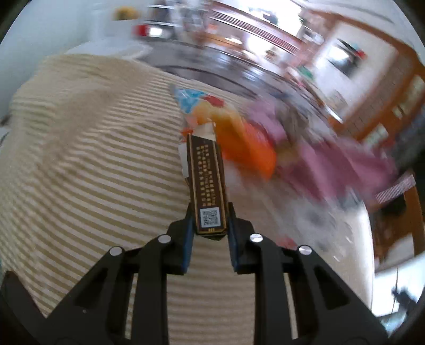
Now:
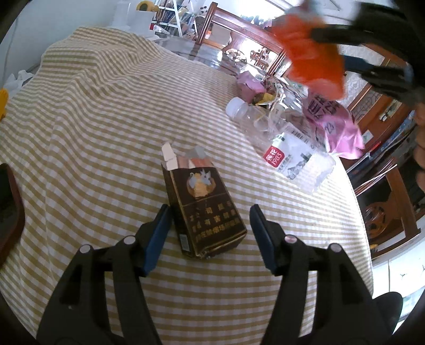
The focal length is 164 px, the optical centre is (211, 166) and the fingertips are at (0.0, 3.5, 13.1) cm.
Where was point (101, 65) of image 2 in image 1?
[63, 126]
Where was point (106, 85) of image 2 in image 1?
[71, 161]
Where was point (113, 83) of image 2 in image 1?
[80, 156]
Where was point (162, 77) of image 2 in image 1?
[151, 123]
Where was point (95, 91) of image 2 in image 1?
[60, 175]
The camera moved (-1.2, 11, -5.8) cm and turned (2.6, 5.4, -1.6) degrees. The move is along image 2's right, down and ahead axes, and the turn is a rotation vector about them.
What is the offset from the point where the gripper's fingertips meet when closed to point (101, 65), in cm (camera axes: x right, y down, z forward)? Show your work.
In image 1: (63, 126)
Lens distortion: too large to triangulate
Estimated depth ≈ 17.0 cm
Right of the camera ≈ -16.8 cm
Down from the camera ≈ -15.5 cm
Offset = (right, down, depth) − fingertips = (-16.8, -15.5, 17.0) − (0.0, 3.5, 13.1) = (-16.8, -19.0, 3.9) cm
Between the fingers? no
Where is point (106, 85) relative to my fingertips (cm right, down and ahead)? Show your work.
In image 1: (71, 161)
Lens distortion: too large to triangulate
Estimated depth ≈ 16.9 cm
Right of the camera ≈ -14.4 cm
Down from the camera ≈ -11.2 cm
Offset = (right, down, depth) − fingertips = (-14.4, -11.2, 16.9) − (0.0, 3.5, 13.1) = (-14.4, -14.7, 3.8) cm
Between the fingers? no
